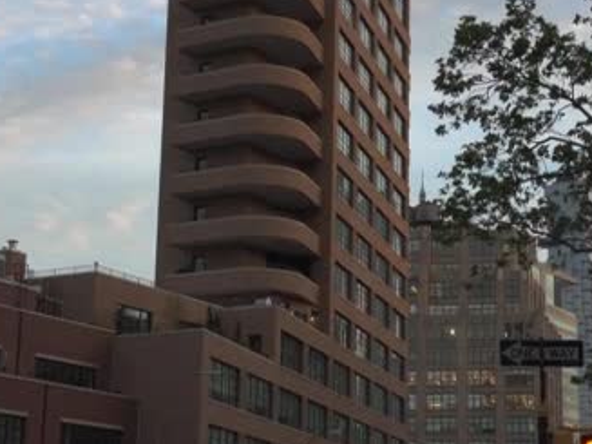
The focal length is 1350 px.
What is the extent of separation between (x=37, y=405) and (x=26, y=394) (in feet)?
3.04

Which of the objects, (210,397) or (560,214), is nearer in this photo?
(560,214)

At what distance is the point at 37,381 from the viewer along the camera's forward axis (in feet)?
223

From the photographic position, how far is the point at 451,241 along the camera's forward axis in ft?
83.0

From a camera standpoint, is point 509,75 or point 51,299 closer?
point 509,75

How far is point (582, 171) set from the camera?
2388cm

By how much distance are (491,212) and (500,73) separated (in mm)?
2537

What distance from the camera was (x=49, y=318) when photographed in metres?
74.1

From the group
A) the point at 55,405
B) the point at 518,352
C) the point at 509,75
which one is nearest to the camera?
the point at 518,352

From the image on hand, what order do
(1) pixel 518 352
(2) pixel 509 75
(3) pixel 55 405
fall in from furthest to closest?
(3) pixel 55 405
(2) pixel 509 75
(1) pixel 518 352

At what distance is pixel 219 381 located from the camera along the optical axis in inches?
3080

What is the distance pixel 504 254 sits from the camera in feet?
80.6

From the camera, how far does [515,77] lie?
78.9ft

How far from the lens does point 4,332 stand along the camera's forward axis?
232 feet

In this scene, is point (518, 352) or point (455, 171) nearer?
point (518, 352)

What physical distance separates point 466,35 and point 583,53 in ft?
6.85

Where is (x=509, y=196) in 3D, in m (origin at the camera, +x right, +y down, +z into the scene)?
(3.83, -0.45, 24.23)

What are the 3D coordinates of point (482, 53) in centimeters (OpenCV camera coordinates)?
(333, -301, 2417)

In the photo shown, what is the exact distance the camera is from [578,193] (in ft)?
81.6

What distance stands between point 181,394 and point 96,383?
5.37m

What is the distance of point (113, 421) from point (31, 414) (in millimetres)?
7271

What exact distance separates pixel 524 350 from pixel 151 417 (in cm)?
5935

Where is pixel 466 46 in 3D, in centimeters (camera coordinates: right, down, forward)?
(301, -310, 2391)
